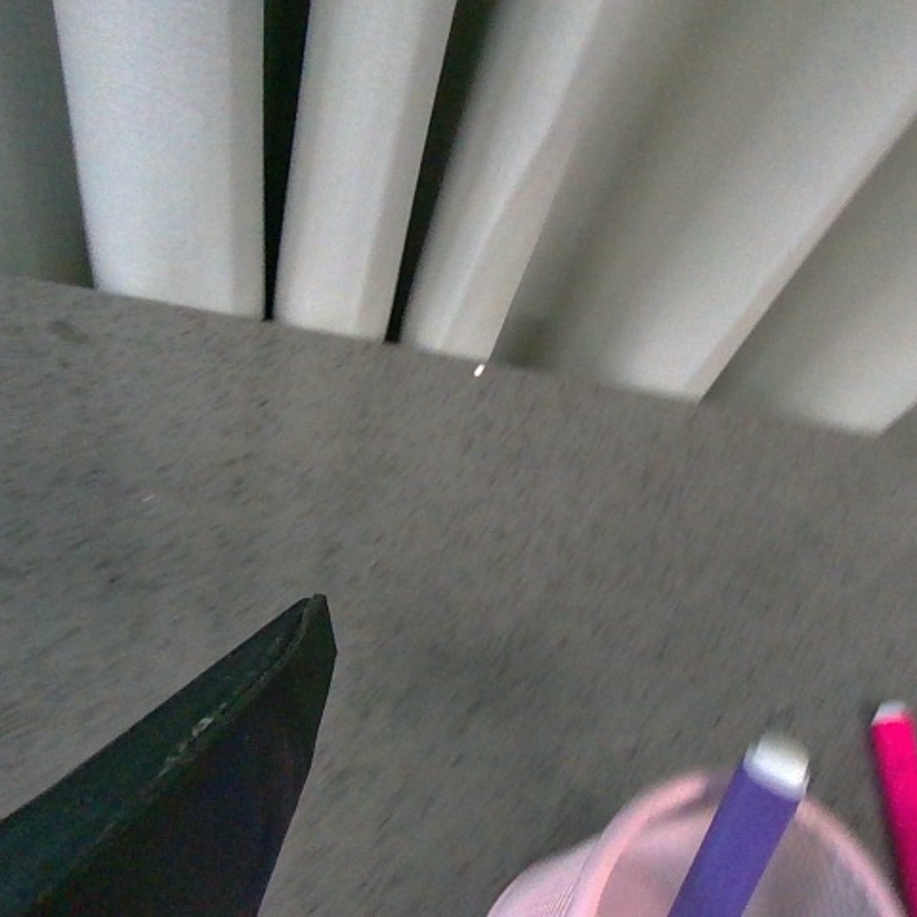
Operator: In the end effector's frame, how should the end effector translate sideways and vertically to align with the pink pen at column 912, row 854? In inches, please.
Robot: right: 5.1in, then down: 8.5in
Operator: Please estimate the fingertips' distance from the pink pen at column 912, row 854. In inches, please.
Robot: roughly 10.8in
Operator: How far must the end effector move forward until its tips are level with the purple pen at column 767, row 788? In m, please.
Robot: roughly 0.031m
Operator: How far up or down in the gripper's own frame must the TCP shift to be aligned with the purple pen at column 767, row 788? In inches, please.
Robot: down: 2.9in
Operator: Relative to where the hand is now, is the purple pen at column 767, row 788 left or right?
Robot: right
